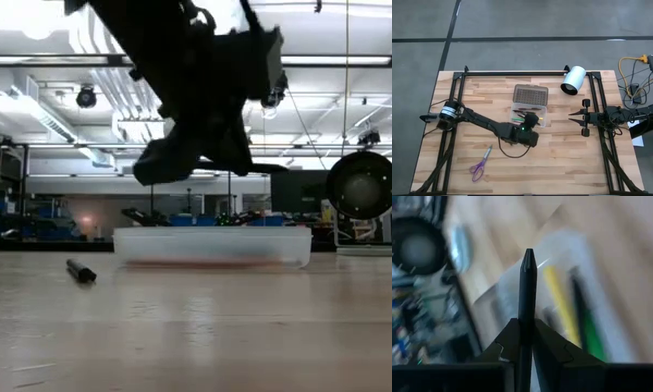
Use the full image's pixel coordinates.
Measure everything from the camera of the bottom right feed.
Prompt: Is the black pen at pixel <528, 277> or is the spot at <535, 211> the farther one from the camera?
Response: spot at <535, 211>

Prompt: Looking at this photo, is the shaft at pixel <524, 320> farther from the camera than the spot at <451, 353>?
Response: no

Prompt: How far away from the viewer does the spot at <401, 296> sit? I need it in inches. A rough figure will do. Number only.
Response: 102

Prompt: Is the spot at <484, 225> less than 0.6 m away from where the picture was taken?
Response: yes

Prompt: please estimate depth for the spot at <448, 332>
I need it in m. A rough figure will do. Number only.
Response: 2.86

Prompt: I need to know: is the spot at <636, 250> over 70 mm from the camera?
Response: yes

